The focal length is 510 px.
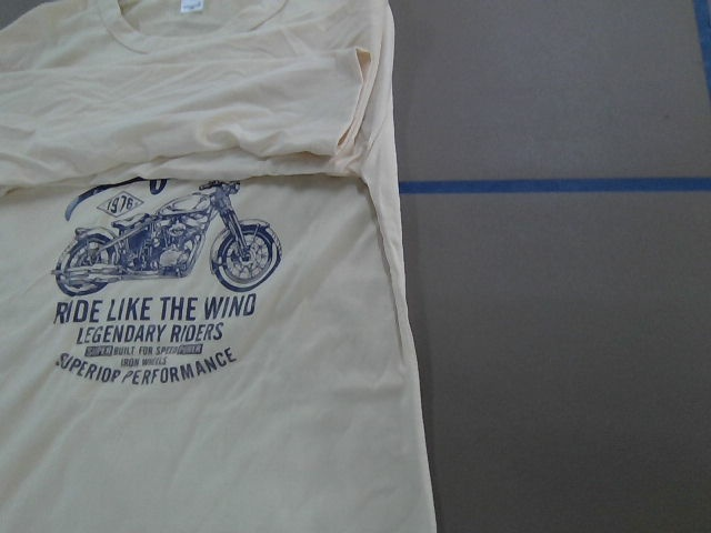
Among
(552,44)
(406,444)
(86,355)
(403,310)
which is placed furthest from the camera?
(552,44)

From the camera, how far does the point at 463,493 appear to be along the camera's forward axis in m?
0.29

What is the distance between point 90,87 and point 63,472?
12.33 inches

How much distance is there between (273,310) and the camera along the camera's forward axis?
34.5cm

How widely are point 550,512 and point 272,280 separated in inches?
8.62

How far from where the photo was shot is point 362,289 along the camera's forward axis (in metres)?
0.34

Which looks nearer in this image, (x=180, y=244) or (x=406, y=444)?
(x=406, y=444)

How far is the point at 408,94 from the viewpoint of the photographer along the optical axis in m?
0.39

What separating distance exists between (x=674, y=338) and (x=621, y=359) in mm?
34

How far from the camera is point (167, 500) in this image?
1.030 feet

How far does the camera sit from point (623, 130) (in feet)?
1.15

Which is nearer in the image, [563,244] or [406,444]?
[406,444]

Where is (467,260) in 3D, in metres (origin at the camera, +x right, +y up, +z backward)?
(0.073, 0.003, -0.340)

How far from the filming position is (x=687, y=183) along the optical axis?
0.33 m

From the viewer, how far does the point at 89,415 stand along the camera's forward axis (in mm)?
336

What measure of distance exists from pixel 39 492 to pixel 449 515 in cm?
25.6

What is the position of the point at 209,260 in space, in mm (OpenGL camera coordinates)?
(-105, 3, -367)

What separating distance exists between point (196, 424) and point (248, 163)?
0.19m

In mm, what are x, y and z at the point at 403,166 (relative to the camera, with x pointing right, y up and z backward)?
(34, 72, -371)

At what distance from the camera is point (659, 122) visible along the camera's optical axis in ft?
1.15

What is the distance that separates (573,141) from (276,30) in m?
0.26

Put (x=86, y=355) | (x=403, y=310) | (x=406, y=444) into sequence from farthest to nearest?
(x=86, y=355) > (x=403, y=310) > (x=406, y=444)
